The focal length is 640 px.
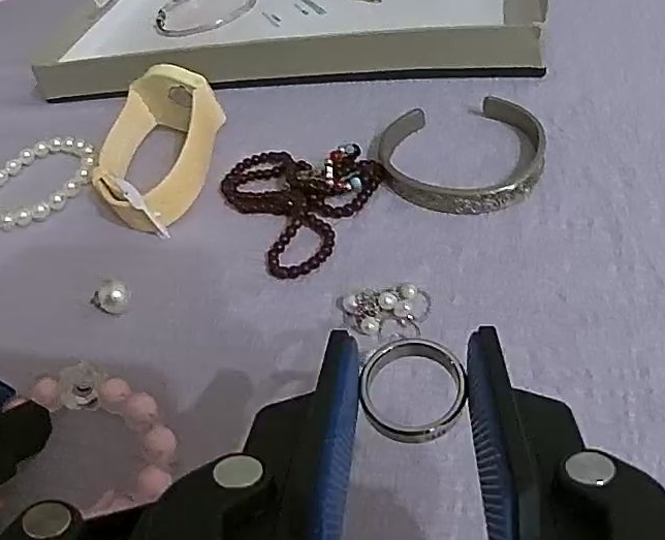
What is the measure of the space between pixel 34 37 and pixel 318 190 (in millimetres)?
345

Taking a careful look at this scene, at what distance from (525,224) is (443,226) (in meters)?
0.030

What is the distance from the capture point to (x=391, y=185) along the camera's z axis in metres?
0.248

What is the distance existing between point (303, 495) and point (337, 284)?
144mm

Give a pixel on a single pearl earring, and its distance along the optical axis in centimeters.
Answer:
(112,295), 22.8 centimeters

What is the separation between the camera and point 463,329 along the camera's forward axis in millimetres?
200

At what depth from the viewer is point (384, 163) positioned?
0.248m

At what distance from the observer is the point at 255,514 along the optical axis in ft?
0.258

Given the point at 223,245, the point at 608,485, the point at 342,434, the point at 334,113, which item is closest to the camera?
the point at 608,485

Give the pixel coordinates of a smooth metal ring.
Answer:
(413, 390)

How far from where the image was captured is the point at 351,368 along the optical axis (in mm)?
113

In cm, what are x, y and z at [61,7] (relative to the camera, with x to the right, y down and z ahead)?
(-24.2, -21.7, 48.5)

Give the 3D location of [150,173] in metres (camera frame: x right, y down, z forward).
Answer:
(-0.086, -0.043, 0.289)

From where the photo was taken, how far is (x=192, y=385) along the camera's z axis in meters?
0.206

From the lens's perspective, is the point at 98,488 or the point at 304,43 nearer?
the point at 98,488

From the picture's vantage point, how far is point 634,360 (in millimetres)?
178

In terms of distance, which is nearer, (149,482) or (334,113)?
(149,482)

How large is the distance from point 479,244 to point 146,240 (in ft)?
0.442

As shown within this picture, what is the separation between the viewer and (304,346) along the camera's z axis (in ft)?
0.682
